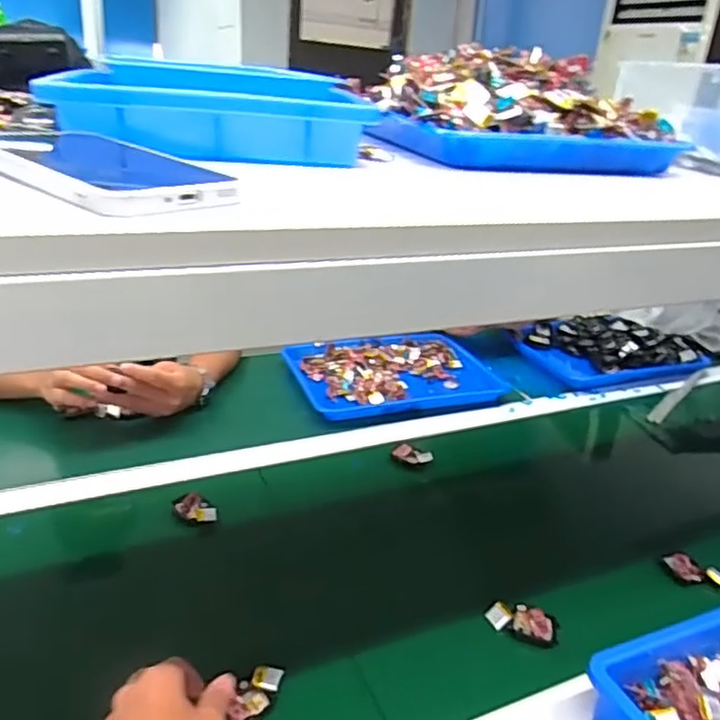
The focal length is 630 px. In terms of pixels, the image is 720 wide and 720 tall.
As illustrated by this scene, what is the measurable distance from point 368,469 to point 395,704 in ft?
1.18

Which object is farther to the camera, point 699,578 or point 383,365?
point 383,365

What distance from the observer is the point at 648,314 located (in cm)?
129.1

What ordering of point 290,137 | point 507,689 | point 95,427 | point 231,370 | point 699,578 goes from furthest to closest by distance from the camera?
point 231,370
point 95,427
point 699,578
point 507,689
point 290,137

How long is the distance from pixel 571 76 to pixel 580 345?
75.2 centimetres

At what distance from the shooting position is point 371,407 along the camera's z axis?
3.120 ft

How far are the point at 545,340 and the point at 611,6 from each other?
1.57 m

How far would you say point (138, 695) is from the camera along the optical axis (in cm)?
43.4

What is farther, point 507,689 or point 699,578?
point 699,578

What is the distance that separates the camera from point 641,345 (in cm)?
117.1

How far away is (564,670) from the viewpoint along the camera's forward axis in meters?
0.56

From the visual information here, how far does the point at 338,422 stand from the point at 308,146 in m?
0.55

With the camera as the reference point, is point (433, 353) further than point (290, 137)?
Yes

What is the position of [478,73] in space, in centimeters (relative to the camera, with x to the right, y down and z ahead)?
(10.2, -24.6, 54.3)

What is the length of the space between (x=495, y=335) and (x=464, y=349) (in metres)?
0.09

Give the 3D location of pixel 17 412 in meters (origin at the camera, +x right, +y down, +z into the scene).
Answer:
(-0.478, 0.073, 0.881)

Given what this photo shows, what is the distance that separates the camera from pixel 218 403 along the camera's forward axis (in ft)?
3.16

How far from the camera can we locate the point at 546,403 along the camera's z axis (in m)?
1.03

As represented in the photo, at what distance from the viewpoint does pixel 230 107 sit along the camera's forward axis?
1.372 ft

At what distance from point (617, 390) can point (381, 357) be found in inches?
16.16

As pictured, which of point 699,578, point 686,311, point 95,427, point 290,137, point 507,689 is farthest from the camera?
point 686,311

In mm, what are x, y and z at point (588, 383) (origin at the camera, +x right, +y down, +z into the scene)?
(397, 40, 1096)

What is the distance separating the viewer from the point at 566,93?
50.7 cm
